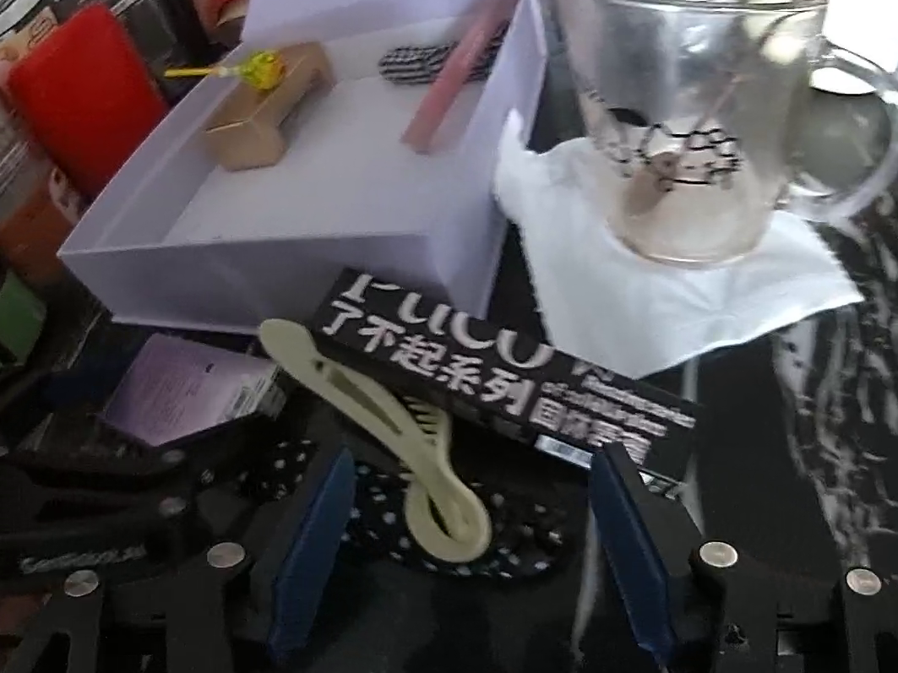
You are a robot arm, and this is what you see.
gripper opening for the black carton: 2.8 centimeters
distant one of the white napkin, the black marble table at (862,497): the white napkin
estimated depth of the black carton: 14.0 centimeters
camera depth of the cream hair clip: 15.6 centimeters
lens-to-polka-dot cloth distance: 13.4 centimeters
